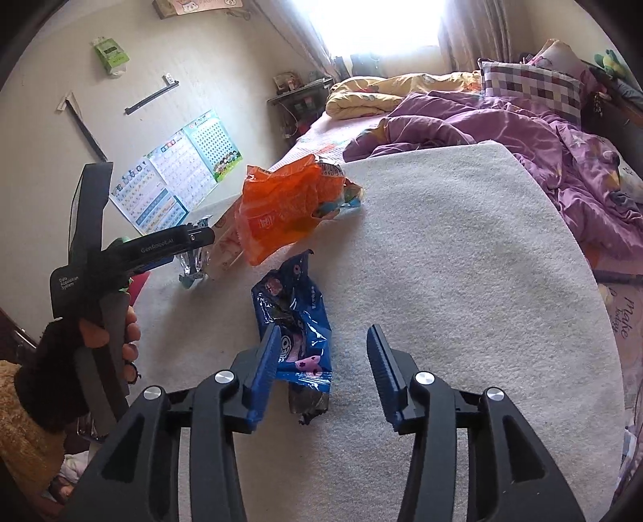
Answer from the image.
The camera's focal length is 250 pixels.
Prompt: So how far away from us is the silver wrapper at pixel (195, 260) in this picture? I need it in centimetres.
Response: 23.0 centimetres

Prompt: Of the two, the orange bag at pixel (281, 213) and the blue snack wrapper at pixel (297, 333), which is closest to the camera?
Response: the blue snack wrapper

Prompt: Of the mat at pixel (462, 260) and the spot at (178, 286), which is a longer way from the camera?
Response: the spot at (178, 286)

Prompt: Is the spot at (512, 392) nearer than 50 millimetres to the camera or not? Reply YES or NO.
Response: NO

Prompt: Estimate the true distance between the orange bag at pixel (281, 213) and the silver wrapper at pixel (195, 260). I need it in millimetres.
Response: 102 millimetres

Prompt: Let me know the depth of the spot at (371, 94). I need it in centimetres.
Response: 132.3 centimetres

